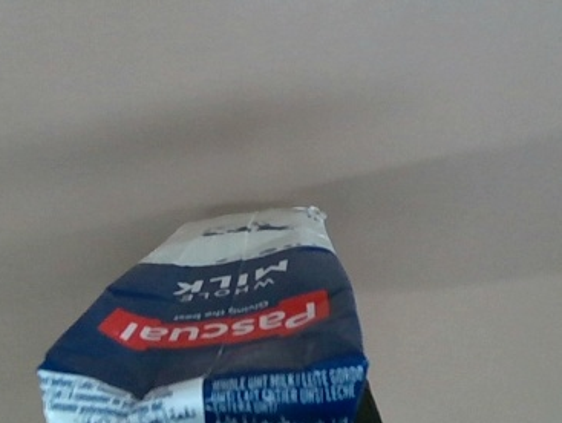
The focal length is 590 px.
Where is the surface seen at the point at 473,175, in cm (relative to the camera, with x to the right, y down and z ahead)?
(11.4, -2.1, 35.2)

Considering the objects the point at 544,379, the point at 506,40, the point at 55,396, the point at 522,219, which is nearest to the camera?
the point at 55,396

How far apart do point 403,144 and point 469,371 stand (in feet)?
0.528

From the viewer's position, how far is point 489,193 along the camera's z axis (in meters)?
0.356

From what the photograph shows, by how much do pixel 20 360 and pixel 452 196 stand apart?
0.313 meters

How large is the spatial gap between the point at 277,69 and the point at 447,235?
14.4 centimetres

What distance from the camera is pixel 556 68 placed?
0.329 metres

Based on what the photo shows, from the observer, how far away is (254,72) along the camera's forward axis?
339 mm

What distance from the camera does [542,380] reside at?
15.63 inches

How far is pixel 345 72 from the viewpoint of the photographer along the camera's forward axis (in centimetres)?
33.6

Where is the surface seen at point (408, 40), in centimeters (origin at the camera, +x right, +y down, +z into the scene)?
(7.1, -9.5, 32.8)

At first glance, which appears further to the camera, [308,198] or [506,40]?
[308,198]

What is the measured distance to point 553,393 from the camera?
40.0 cm

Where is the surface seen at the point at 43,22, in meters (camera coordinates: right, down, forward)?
(-0.138, -0.110, 0.336)

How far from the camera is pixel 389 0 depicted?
0.322m

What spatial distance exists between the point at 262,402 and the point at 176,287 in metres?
0.052

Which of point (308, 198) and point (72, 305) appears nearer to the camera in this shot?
point (308, 198)

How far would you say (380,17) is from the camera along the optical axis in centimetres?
32.5

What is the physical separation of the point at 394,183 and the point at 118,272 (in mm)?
186

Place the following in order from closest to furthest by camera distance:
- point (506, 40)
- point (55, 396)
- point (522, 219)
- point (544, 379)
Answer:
point (55, 396) → point (506, 40) → point (522, 219) → point (544, 379)

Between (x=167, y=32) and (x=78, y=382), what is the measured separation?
26.8 centimetres

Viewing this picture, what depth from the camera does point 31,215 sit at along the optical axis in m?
0.377
